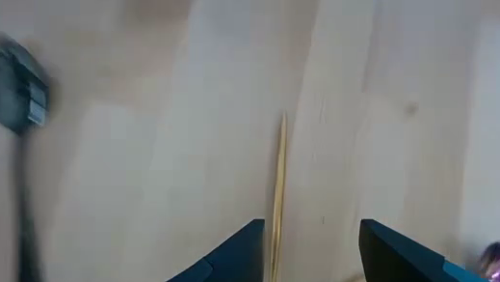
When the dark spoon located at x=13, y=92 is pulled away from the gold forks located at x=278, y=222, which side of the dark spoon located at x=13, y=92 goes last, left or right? right
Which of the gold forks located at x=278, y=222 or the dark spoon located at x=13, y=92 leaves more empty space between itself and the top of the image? the gold forks
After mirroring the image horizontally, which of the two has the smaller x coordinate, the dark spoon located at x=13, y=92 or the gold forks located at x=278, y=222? the gold forks
